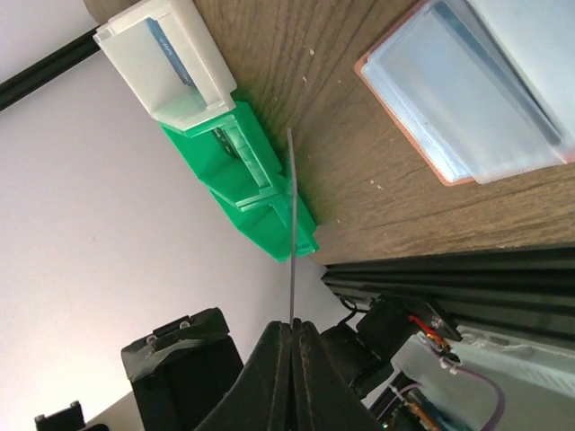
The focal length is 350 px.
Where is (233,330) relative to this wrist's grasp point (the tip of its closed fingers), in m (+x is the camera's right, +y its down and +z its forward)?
(-0.113, 0.209, 0.643)

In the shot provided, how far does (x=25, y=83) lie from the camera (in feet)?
2.342

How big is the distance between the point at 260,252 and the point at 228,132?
0.416 meters

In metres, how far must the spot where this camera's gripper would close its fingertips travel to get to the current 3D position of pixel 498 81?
0.148

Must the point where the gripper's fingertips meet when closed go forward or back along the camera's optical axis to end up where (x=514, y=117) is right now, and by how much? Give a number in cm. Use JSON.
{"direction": "forward", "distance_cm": 6.6}

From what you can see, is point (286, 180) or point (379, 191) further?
point (286, 180)

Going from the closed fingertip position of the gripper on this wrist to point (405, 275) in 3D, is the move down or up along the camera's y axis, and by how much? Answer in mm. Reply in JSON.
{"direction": "down", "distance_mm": 37}

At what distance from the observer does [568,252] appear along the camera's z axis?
216 mm

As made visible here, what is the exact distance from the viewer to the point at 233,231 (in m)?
0.770

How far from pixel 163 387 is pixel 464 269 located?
266 mm

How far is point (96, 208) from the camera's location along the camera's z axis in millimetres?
725

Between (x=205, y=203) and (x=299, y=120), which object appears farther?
(x=205, y=203)

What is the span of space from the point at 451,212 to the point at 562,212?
0.080 m

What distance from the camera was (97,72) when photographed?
770mm

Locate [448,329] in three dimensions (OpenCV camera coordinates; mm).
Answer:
(187, 130, 399)

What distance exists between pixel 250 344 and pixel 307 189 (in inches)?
16.67

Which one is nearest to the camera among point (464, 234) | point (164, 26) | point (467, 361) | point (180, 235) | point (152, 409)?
point (152, 409)

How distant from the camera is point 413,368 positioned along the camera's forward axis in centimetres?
70.6

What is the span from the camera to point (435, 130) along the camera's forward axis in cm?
20.4

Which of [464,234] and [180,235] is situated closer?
[464,234]

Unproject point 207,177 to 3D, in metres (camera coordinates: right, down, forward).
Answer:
(-0.123, -0.060, 0.550)

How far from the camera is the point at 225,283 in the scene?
0.750 m

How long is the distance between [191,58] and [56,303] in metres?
0.593

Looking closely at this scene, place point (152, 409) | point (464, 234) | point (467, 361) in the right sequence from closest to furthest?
point (152, 409), point (464, 234), point (467, 361)

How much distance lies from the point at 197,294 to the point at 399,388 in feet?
1.604

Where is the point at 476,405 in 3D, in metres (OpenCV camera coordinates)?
(0.302, 0.301, 0.549)

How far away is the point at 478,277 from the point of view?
308 millimetres
